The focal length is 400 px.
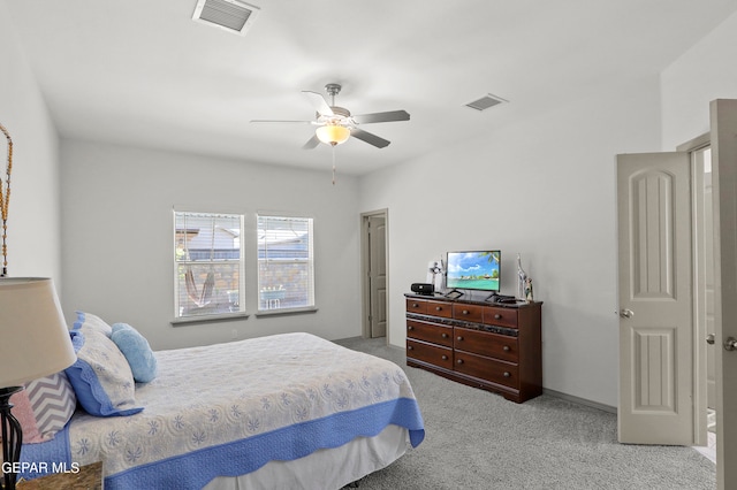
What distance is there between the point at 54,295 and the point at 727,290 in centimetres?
250

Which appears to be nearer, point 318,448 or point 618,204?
point 318,448

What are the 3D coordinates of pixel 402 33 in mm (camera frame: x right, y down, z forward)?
(210, -1307, 2498)

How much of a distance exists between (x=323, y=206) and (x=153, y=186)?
2.35m

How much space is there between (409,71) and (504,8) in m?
0.87

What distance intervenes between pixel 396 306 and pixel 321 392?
12.0 ft

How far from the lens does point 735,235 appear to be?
176 cm

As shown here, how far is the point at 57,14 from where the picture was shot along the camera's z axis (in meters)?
2.26

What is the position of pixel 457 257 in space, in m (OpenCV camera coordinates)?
(1.03, 0.14, 4.68)

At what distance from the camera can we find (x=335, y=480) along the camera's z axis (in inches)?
89.7

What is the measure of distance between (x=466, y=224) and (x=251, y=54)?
3.06 m

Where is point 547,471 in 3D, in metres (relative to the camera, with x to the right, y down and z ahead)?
(1.13, 1.42, 2.54)

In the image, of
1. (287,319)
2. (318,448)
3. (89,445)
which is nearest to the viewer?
(89,445)

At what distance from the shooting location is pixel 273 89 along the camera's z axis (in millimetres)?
3258

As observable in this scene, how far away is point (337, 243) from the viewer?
6449 millimetres

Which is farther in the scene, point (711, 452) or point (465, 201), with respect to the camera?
point (465, 201)

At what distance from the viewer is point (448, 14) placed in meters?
2.31

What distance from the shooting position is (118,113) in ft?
12.3

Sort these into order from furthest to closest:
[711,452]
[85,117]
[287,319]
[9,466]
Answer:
[287,319]
[85,117]
[711,452]
[9,466]

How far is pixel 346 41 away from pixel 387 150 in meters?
2.61

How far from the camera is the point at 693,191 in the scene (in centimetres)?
278

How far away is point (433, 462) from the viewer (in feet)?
8.73

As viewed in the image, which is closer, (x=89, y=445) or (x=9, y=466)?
(x=9, y=466)
